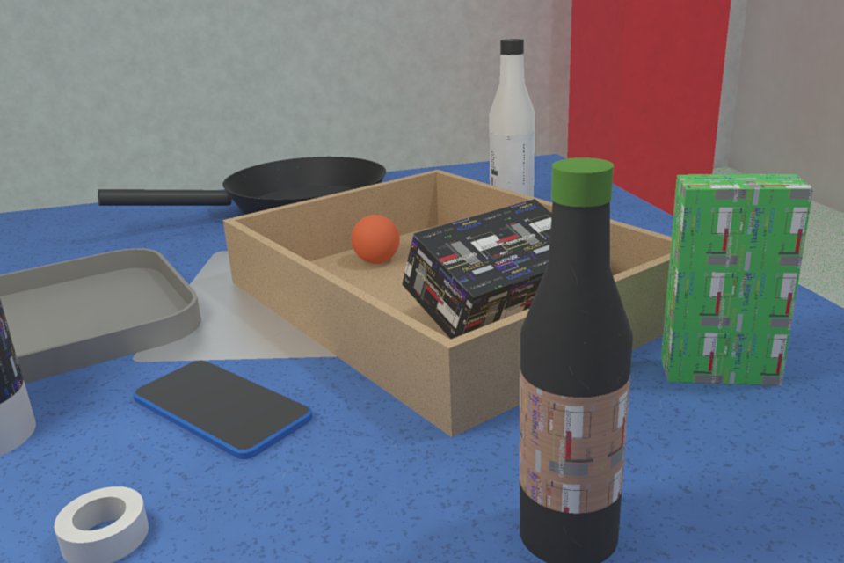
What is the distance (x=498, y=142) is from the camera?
99.5 centimetres

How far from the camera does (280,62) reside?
148.15 inches

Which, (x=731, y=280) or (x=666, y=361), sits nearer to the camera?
(x=731, y=280)

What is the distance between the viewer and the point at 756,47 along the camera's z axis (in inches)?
163.70

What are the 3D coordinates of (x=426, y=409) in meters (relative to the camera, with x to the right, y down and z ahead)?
(0.004, 0.099, 0.583)

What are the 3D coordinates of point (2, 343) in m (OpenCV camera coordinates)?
(-0.311, 0.046, 0.559)

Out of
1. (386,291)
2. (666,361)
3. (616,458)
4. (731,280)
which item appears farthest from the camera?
(386,291)

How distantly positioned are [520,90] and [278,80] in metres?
3.04

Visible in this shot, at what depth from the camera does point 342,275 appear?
0.86 meters

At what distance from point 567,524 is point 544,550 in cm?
2.6

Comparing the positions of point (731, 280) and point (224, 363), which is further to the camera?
point (224, 363)

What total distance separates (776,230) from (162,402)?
0.50m

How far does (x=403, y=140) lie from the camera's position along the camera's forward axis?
404.7 centimetres

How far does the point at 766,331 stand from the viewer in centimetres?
59.3

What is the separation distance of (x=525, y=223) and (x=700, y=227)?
205mm

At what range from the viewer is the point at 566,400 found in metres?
0.40

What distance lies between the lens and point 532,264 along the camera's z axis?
0.69 metres

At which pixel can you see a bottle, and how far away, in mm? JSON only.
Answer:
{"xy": [575, 379], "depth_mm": 390}
